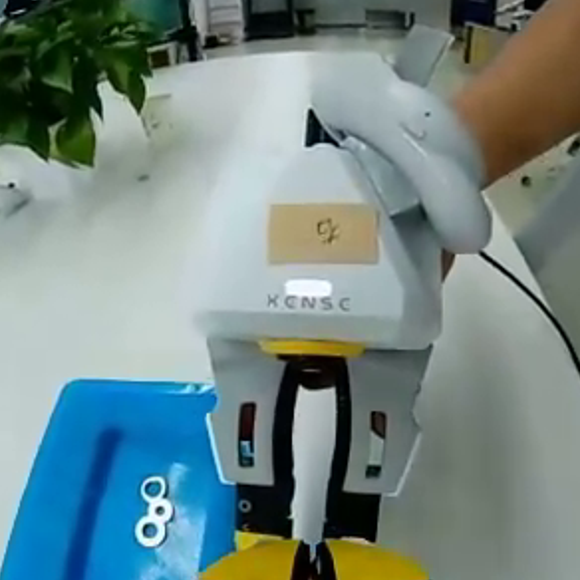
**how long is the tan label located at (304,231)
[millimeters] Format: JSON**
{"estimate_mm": 25}

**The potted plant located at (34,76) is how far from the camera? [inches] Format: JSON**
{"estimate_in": 13.1}

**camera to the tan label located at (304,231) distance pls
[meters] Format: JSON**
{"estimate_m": 0.095}

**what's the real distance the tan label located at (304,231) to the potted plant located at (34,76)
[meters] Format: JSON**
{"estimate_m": 0.497}

